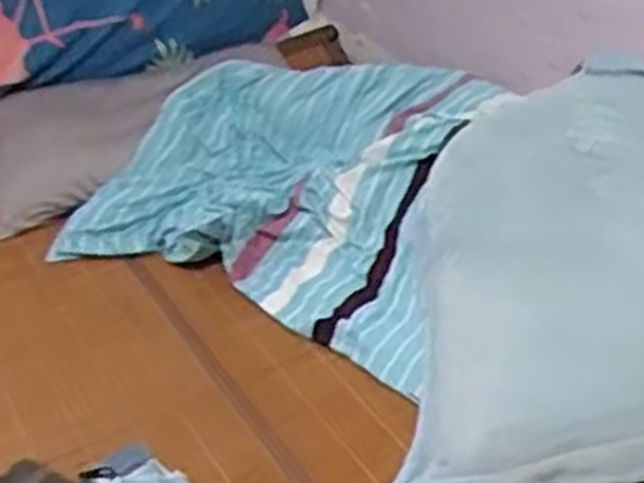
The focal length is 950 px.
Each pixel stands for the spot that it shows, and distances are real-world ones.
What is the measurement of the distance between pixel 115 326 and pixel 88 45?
0.686 m

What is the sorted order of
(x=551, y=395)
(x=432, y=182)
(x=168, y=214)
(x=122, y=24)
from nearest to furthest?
(x=551, y=395)
(x=432, y=182)
(x=168, y=214)
(x=122, y=24)

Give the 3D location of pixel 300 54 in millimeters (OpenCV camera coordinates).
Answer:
(-48, -413, 2100)

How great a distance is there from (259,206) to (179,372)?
0.974ft

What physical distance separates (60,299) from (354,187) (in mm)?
524

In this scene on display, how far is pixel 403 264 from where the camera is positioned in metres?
1.470

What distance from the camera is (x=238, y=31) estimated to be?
2138mm

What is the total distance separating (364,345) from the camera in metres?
1.408

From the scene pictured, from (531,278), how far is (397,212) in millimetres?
367

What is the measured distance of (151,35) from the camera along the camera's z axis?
6.739ft

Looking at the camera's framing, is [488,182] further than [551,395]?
Yes

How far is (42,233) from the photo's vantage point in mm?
1800

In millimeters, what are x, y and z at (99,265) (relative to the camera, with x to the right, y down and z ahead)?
(-371, 39, 1661)

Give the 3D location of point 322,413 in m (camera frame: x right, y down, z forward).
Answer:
(0.002, 0.239, 1.346)

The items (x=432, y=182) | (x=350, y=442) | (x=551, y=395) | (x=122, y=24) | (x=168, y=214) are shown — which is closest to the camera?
(x=551, y=395)

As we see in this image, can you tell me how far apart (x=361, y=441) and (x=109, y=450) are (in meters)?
0.326

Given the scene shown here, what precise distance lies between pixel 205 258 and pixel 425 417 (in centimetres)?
52.8

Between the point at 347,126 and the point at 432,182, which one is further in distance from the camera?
the point at 347,126

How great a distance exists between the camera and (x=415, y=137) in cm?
162.5

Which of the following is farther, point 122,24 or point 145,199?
point 122,24

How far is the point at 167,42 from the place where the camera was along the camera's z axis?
81.36 inches

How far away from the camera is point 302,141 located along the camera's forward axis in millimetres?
1770

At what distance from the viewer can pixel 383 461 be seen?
49.48 inches
